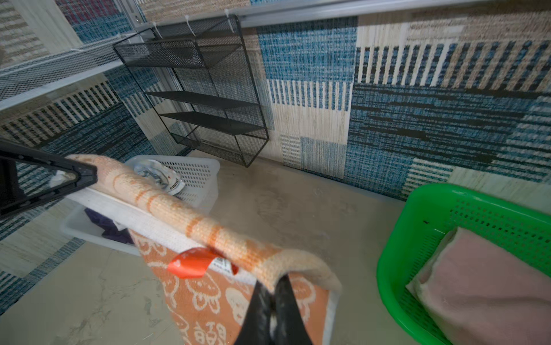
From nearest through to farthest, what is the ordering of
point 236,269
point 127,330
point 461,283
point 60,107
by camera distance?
point 236,269 → point 461,283 → point 127,330 → point 60,107

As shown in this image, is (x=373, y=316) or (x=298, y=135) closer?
(x=373, y=316)

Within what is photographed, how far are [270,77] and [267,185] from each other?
27.8cm

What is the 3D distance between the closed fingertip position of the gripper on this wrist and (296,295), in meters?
0.029

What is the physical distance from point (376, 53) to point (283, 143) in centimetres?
32.3

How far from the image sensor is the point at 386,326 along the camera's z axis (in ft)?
1.043

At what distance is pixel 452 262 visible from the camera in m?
0.341

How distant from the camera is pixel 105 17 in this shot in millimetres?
546

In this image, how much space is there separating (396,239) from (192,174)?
52.7 centimetres

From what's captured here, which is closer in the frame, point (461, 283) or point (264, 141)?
point (461, 283)

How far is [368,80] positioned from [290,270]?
1.293 ft

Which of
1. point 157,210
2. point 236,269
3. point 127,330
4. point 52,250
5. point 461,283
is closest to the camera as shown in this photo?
point 236,269

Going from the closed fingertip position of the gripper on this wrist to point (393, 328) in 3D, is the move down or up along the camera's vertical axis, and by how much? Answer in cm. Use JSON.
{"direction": "down", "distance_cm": 19.1}

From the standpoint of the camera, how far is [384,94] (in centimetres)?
37.5

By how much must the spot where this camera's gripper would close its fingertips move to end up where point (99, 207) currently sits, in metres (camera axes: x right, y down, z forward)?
(-0.163, -0.017, 0.089)

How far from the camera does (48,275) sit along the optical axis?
0.506 metres

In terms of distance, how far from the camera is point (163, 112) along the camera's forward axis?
0.734m

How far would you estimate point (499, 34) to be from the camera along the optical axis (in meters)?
0.256

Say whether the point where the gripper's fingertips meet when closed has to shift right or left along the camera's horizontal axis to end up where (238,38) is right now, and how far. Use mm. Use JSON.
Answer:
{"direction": "left", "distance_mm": 73}

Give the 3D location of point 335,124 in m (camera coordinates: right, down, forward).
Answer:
(0.152, -0.102, 0.470)

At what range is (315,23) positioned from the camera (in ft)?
1.180

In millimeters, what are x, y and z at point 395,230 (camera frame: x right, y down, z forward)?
(206, 95, 324)

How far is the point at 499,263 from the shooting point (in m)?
0.325

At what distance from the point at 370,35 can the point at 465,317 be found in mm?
431

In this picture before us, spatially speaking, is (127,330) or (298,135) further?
(298,135)

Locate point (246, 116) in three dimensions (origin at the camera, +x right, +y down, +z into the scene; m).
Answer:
(-0.081, -0.156, 0.603)

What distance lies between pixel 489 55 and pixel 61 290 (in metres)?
0.941
